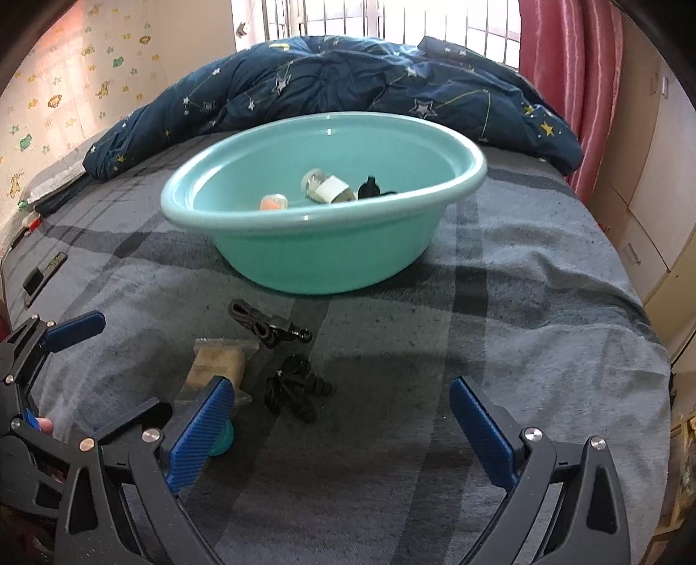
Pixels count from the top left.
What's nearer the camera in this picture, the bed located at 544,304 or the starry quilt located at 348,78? bed
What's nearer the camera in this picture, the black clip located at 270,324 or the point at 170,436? point at 170,436
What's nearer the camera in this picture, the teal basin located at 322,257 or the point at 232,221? point at 232,221
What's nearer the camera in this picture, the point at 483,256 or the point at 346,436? point at 346,436
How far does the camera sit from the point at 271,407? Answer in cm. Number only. 14.4
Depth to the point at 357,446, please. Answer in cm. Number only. 13.1
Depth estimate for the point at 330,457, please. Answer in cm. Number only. 12.7
